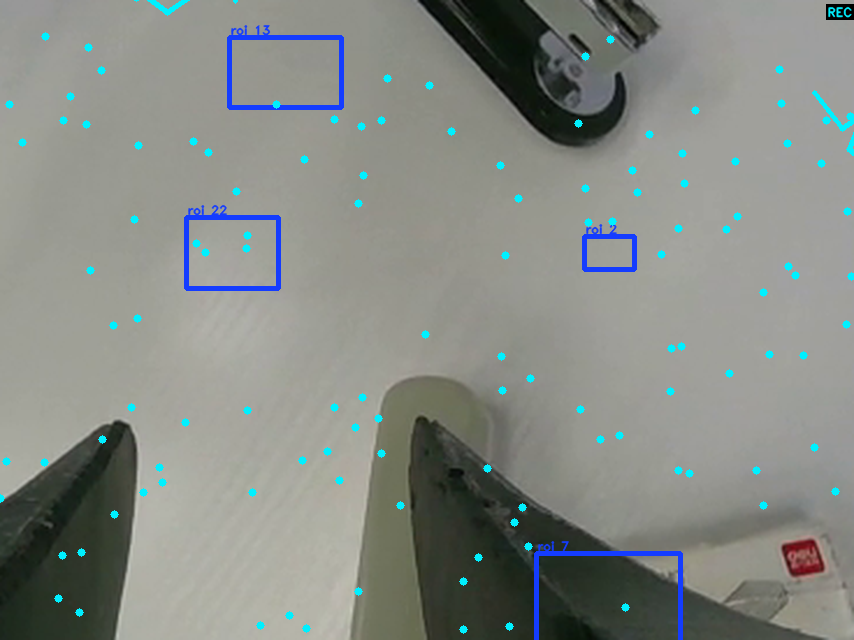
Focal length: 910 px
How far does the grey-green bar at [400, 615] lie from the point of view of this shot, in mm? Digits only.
230
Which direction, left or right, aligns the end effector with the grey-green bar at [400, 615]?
right
